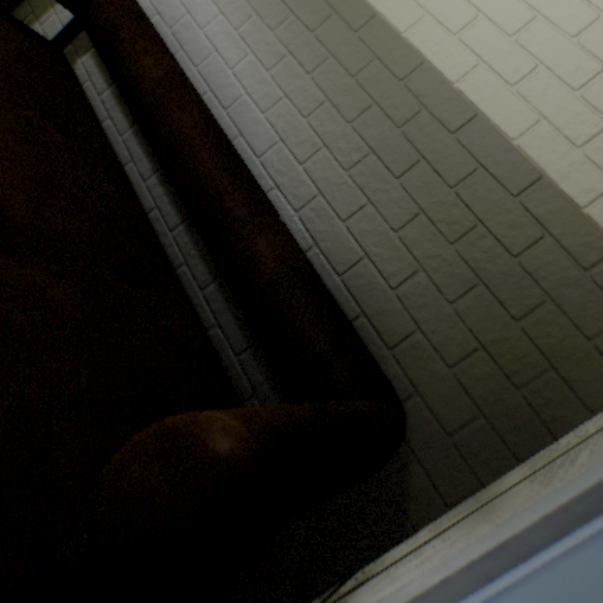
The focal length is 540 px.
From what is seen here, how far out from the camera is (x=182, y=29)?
1957mm

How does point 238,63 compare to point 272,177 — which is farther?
point 238,63

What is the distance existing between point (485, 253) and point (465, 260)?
5 cm

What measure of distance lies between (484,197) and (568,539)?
106cm

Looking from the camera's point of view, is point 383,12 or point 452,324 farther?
point 383,12

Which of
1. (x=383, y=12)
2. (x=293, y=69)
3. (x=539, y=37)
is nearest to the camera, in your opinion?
(x=539, y=37)

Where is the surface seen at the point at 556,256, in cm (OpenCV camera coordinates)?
(63, -12, 135)

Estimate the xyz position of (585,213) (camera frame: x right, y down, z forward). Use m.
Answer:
(0.70, -0.23, 1.33)

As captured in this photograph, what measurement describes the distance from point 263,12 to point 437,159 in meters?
0.88

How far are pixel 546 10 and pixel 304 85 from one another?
744 mm

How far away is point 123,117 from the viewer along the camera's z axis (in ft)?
6.60

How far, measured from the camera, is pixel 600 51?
4.44 ft

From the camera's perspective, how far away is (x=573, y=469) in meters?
0.79

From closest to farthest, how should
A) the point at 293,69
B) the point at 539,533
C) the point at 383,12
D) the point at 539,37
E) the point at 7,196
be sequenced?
the point at 539,533
the point at 7,196
the point at 539,37
the point at 383,12
the point at 293,69

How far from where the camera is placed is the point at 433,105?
1516 millimetres

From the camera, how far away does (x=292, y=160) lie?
1.68 m

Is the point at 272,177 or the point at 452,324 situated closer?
the point at 452,324

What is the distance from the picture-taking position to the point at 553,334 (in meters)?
1.33

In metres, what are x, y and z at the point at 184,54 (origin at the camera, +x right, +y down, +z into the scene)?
(-0.45, -0.95, 1.93)

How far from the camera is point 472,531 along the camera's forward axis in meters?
0.85

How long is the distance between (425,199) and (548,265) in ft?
1.17

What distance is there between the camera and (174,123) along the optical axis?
5.60 feet

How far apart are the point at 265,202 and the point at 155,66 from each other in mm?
699
